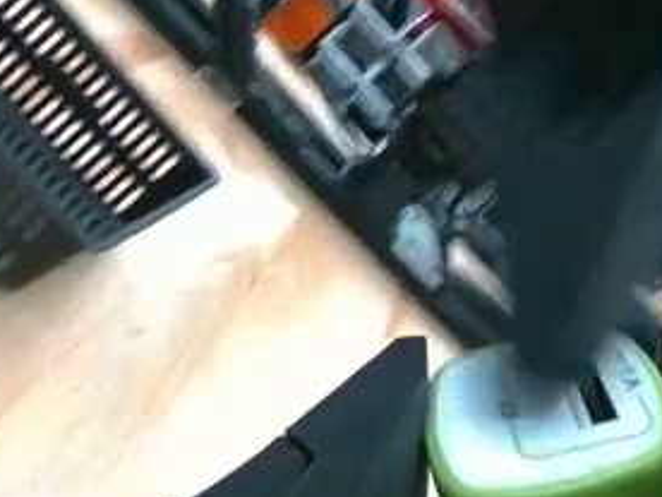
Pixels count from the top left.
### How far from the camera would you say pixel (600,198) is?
0.096 meters

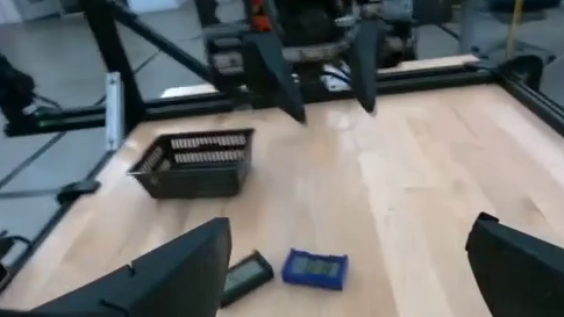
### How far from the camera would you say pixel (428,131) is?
0.587 meters

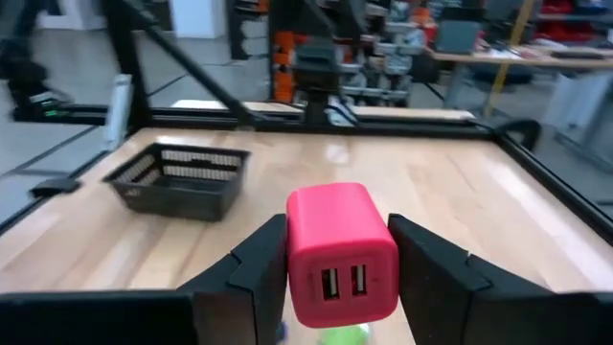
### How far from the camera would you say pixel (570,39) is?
3.126 meters

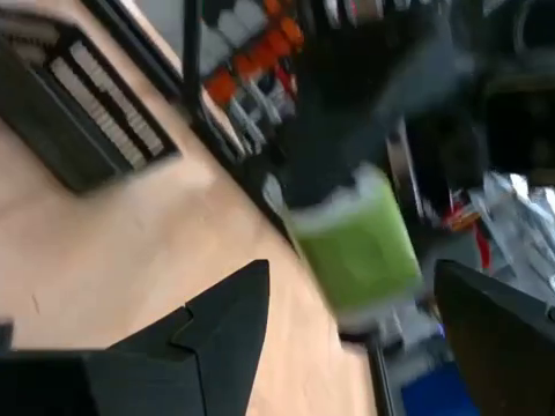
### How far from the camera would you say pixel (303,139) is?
0.114 meters

